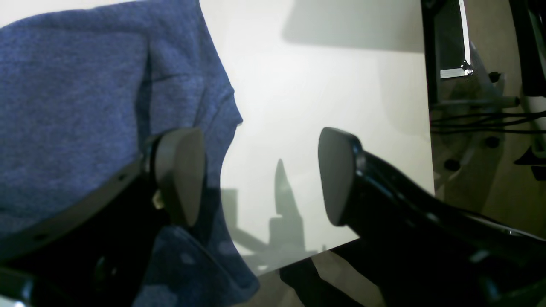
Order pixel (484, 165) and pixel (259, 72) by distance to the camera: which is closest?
pixel (259, 72)

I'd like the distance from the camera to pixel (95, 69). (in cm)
13.6 cm

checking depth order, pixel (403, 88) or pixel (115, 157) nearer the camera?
pixel (115, 157)

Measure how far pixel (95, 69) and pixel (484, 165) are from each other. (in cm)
166.9 cm

